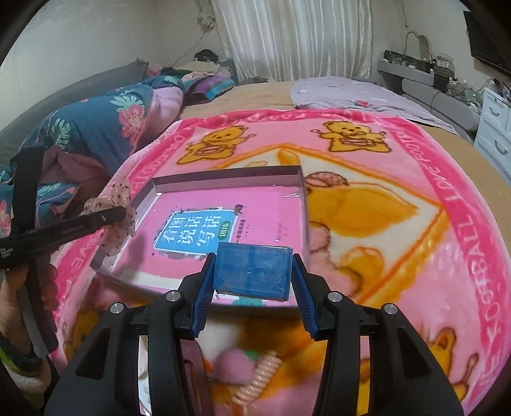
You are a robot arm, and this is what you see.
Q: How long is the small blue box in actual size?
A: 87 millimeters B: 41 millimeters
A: B
